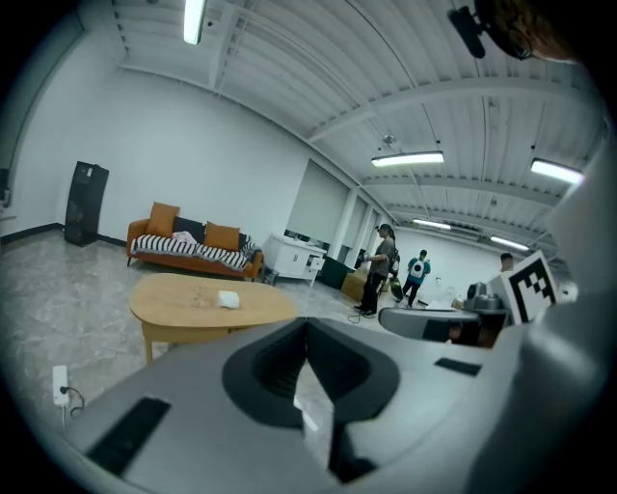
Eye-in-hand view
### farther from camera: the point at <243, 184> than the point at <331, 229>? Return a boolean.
False

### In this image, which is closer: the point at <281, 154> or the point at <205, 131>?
The point at <205, 131> is the nearer one.

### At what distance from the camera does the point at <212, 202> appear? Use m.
It's about 1.98 metres away.

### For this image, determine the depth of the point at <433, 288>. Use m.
Its depth is about 4.11 metres.

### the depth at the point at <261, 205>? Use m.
2.47 metres or so.

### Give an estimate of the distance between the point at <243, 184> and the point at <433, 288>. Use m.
approx 6.36 metres

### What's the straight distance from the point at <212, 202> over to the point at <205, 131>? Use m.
Just about 1.13 metres.

